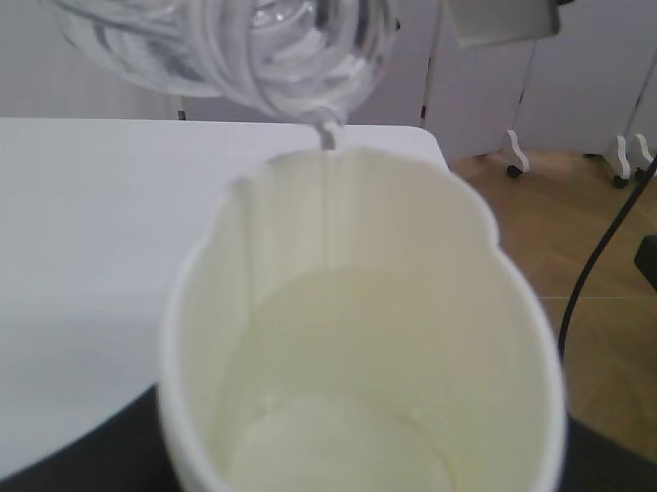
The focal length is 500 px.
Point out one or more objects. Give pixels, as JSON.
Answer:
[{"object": "black cable", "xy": [606, 236]}, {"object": "bottle", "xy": [268, 52]}, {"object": "cup", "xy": [359, 339]}]

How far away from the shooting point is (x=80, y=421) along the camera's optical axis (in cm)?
25.0

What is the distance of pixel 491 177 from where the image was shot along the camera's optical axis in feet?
6.254

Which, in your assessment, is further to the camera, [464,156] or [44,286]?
[464,156]

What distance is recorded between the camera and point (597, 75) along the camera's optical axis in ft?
5.967

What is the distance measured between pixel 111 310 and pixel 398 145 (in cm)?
31.4

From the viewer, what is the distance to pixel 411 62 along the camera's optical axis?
1620 millimetres

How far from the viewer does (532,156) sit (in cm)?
202.6

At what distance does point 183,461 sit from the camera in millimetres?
74

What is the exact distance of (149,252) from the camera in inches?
14.09

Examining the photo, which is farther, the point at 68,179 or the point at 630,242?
the point at 630,242

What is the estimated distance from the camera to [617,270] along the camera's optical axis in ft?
4.874

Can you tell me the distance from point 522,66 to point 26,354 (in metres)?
1.809

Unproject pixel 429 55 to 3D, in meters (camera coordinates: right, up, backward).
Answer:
(0.322, 0.554, -1.619)

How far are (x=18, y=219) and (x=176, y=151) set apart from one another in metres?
0.148

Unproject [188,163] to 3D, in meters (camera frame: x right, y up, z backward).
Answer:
(-0.129, 0.061, -0.465)

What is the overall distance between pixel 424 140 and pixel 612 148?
1.784 metres

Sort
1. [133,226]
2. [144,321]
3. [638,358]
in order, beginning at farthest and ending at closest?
[638,358] > [133,226] > [144,321]
